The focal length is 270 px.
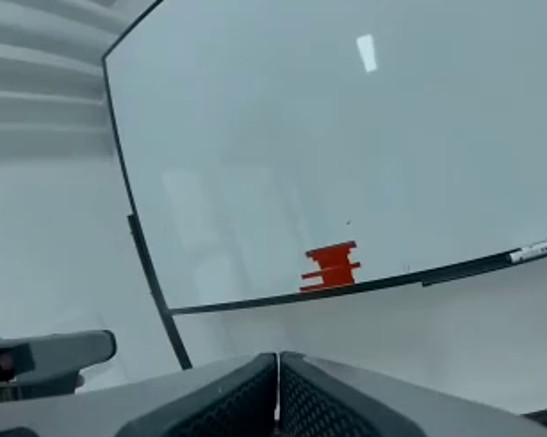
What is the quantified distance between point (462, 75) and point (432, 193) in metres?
0.216

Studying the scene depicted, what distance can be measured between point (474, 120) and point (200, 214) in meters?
0.619

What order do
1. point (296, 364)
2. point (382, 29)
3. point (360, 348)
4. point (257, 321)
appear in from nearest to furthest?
1. point (296, 364)
2. point (382, 29)
3. point (360, 348)
4. point (257, 321)

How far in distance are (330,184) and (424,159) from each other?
7.06 inches

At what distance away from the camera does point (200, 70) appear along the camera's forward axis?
61.1cm

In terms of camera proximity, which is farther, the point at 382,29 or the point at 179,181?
the point at 179,181

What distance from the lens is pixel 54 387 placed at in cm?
15.7

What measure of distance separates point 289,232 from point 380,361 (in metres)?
0.627

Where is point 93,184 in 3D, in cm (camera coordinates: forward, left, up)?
(125.1, 92.7, 17.5)

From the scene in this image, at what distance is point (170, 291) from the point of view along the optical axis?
2.516ft

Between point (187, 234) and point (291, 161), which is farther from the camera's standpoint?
point (187, 234)

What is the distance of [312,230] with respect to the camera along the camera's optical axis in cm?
54.4

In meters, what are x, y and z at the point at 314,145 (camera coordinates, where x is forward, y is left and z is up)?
(0.517, -0.080, 0.143)

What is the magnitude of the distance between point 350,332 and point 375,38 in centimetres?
85.3

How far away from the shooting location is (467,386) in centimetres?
69.8

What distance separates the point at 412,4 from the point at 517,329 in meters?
0.902

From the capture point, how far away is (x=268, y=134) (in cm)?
55.7

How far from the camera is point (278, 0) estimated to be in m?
0.499

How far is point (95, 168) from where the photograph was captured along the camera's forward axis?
127.6 centimetres

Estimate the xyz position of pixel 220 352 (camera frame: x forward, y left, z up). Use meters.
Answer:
(1.170, 0.248, -0.617)

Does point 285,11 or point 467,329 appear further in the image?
point 467,329

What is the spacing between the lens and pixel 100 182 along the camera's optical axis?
128.2 centimetres

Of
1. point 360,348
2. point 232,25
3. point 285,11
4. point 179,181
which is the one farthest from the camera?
point 360,348
